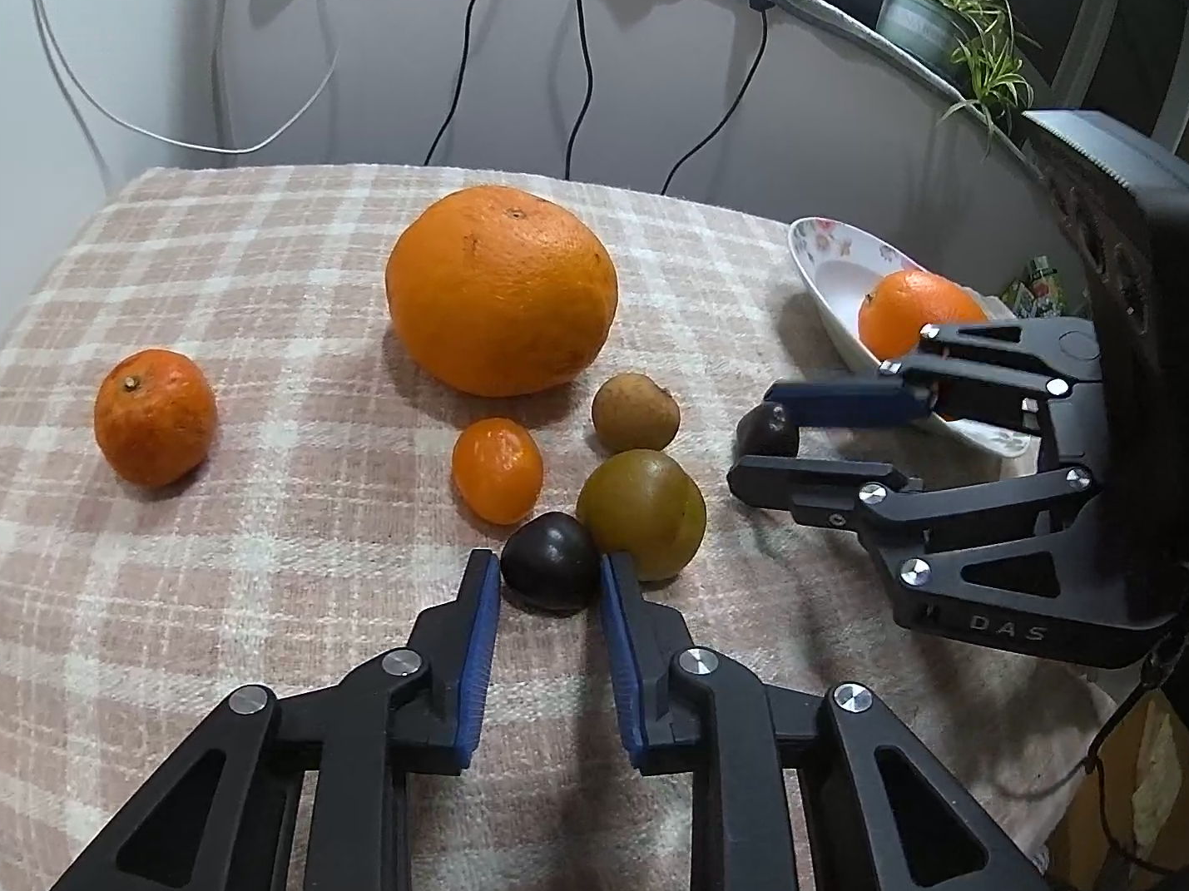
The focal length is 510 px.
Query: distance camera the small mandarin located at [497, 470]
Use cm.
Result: 12.9 centimetres
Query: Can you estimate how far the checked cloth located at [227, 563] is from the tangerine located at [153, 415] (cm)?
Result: 4.4 centimetres
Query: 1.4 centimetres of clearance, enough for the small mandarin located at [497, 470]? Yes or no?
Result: no
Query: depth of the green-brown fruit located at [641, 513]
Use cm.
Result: 11.9 centimetres
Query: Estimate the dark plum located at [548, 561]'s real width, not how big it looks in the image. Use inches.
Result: 0.9 inches
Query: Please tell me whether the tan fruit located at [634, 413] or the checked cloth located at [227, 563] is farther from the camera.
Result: the tan fruit
